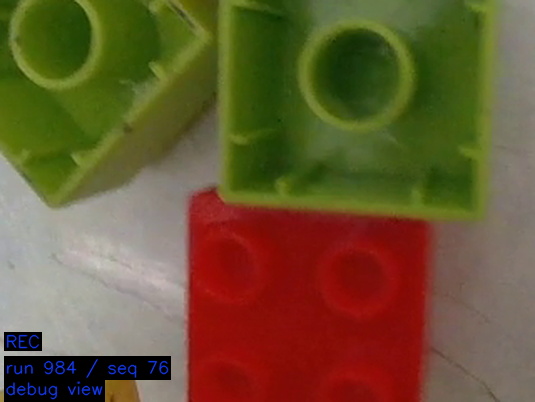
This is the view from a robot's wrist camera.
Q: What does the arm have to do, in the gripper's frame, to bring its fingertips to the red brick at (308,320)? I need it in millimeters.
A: 7 mm to the left, then 17 mm up, then 4 mm back.
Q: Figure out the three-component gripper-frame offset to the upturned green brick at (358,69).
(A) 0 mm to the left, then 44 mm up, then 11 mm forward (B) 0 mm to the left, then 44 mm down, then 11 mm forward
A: A
